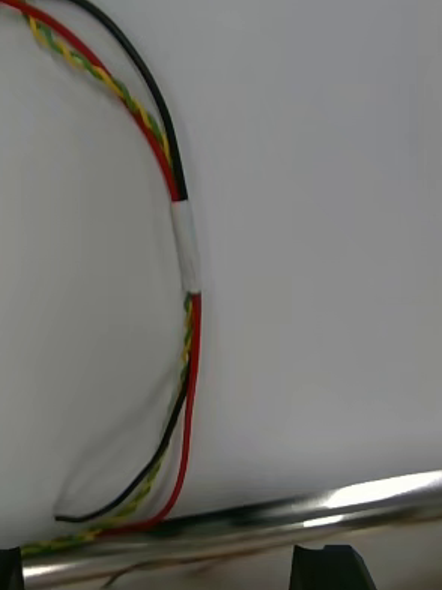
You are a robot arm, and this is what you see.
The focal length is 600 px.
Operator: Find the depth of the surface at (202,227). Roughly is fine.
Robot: Somewhere near 15 centimeters.
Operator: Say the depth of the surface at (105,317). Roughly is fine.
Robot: Roughly 15 centimeters from the viewpoint.
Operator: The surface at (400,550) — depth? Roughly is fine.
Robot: It's about 18 centimeters away.
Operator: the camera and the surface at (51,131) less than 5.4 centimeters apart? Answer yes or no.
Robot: No.
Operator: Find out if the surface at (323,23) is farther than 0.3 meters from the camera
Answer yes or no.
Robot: No.
